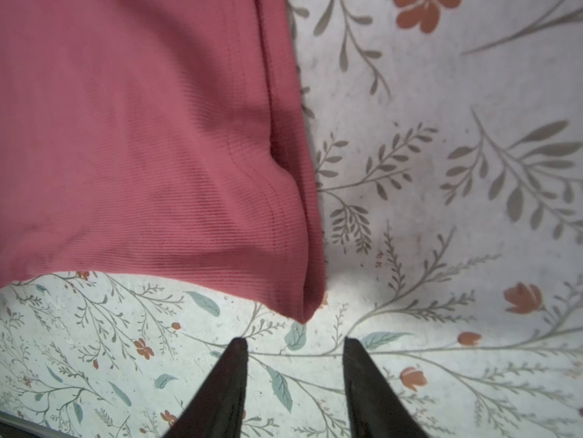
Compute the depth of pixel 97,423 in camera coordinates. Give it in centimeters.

26 centimeters

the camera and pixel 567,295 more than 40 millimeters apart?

yep

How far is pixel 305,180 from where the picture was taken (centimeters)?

11 centimeters

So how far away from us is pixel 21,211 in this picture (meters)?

0.19 meters

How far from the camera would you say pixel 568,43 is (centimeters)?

7 centimeters

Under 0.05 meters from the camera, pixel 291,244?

nope

